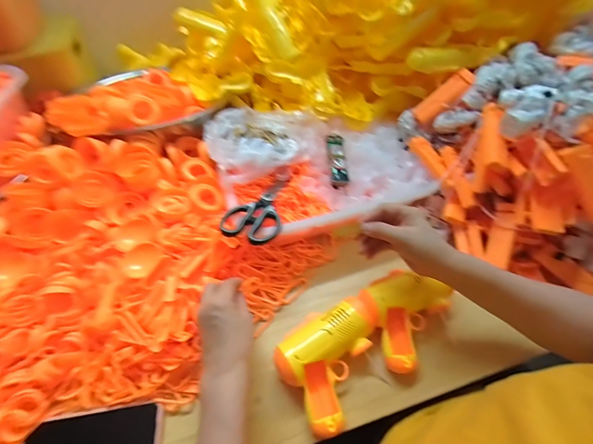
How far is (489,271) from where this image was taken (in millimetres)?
368

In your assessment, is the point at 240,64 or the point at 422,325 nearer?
the point at 422,325

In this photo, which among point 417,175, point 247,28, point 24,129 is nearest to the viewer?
point 417,175

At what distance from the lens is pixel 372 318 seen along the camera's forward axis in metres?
0.41

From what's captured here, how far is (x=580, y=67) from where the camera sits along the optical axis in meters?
0.48

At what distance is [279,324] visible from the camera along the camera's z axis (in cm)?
46.9

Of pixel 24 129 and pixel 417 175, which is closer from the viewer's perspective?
pixel 417 175

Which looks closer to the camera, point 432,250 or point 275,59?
point 432,250

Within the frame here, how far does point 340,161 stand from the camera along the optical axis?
53.0 centimetres

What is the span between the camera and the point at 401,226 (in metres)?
0.39

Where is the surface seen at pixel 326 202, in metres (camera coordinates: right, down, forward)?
(0.051, -0.034, 0.518)

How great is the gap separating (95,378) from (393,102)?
2.283ft

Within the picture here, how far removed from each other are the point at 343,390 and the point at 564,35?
0.69 meters

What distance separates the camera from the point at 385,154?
552 mm

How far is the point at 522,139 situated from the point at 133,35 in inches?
60.19

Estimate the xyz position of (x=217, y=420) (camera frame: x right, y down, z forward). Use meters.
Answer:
(-0.079, 0.197, 0.299)

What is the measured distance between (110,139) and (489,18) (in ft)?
2.30

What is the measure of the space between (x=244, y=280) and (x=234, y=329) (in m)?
0.13

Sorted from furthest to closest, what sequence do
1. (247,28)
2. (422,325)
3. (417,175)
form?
(247,28)
(417,175)
(422,325)

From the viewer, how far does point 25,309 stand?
0.41 metres

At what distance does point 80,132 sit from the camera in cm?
51.2

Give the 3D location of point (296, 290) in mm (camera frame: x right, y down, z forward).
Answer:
(0, 112, 489)

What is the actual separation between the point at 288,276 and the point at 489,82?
1.520 feet
